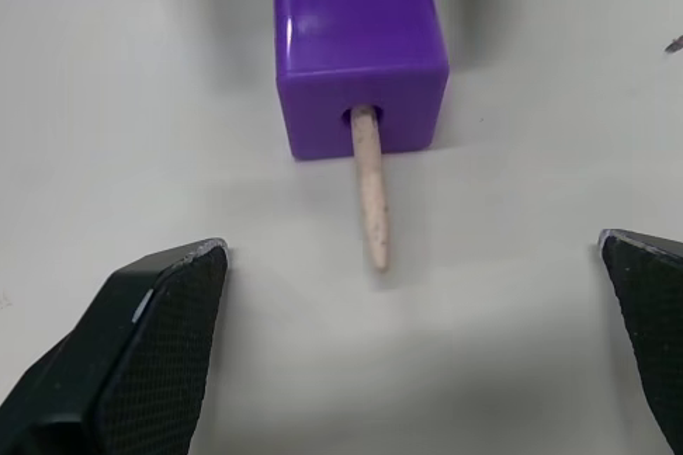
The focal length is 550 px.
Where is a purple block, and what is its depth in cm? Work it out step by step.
Pixel: (357, 28)
Edge pixels: (275, 57), (443, 46)
Apparent size = √((443 - 275)² + (57 - 46)²) = 168 px
True size ≈ 2.8 cm
Depth = focal length · true size / apparent size = 550 · 2.8 / 168 = 9.2 cm
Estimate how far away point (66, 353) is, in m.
0.06
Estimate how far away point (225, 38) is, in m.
0.12
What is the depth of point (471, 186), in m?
0.11
